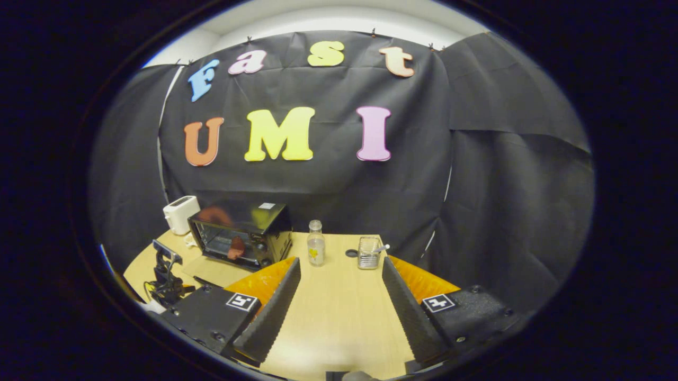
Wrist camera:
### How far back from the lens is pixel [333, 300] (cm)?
That's 38.3 cm.

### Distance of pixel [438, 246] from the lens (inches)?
Estimated at 32.9 in.

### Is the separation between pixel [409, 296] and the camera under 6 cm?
No.

